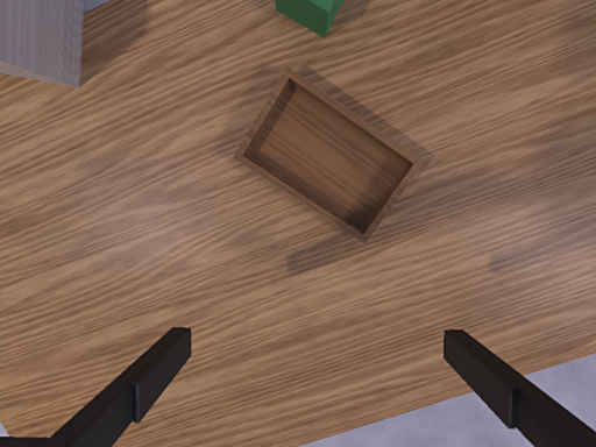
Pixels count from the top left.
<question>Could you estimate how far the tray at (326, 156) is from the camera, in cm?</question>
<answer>18.4</answer>
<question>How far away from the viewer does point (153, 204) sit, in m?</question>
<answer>0.194</answer>
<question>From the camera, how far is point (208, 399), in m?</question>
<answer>0.219</answer>
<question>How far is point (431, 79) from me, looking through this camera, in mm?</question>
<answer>178</answer>
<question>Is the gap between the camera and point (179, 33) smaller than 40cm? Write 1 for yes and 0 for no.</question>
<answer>1</answer>
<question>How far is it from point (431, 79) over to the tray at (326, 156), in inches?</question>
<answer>2.9</answer>
